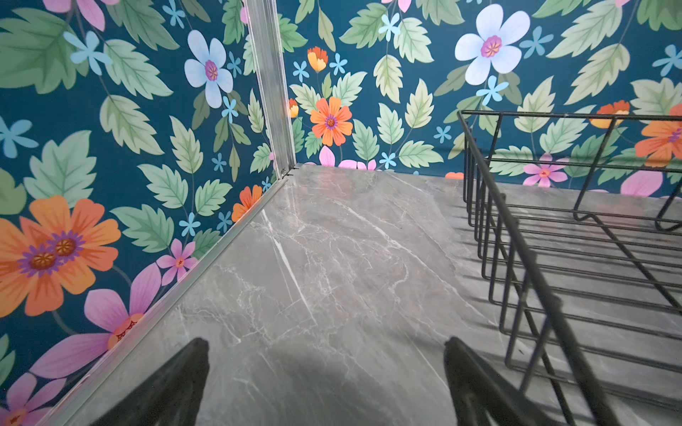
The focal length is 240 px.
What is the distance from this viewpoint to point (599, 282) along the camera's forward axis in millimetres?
234

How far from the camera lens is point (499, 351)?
191mm

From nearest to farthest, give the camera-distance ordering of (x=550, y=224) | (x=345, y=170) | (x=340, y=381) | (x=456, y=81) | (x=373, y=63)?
(x=340, y=381) < (x=550, y=224) < (x=456, y=81) < (x=373, y=63) < (x=345, y=170)

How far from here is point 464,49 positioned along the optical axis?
350 mm

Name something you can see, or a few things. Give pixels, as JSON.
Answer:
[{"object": "black wire dish rack", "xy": [513, 221]}]

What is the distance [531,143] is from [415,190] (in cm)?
19.8

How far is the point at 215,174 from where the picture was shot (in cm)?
38.0

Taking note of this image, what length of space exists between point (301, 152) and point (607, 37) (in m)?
0.479

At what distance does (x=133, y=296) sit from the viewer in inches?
11.12

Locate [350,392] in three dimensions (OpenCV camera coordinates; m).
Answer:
(0.017, 0.123, 0.176)

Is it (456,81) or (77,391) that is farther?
(456,81)

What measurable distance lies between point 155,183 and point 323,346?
0.267 metres

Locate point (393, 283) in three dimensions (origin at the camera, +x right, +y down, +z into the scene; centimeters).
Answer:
(6.9, 6.6, 24.9)

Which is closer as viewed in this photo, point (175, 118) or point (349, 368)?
point (349, 368)

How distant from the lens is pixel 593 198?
1.121 feet

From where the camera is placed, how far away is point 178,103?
0.307m

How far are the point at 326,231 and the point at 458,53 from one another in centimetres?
31.9

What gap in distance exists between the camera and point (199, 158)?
348 mm
